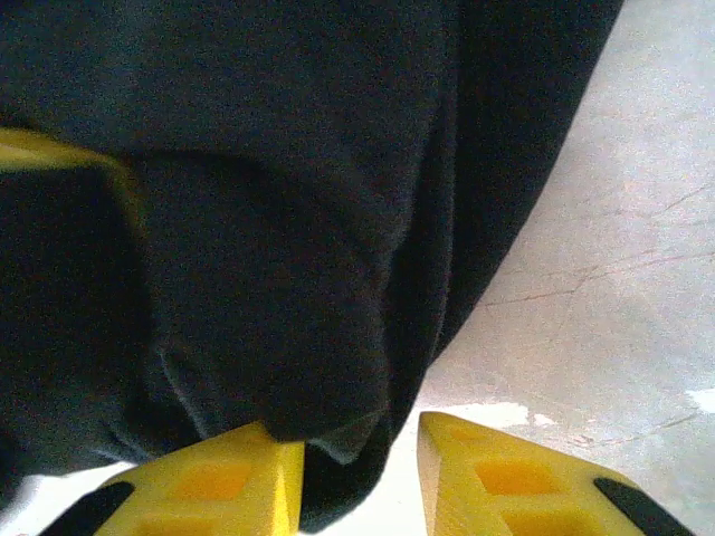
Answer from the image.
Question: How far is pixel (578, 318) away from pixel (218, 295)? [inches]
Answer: 3 inches

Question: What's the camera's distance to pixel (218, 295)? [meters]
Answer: 0.08 meters

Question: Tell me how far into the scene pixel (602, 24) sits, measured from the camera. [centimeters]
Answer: 9 centimeters

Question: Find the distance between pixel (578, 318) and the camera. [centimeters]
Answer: 11 centimeters

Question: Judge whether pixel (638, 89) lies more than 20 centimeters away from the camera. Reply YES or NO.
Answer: NO

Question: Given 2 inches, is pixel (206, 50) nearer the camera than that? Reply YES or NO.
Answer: NO

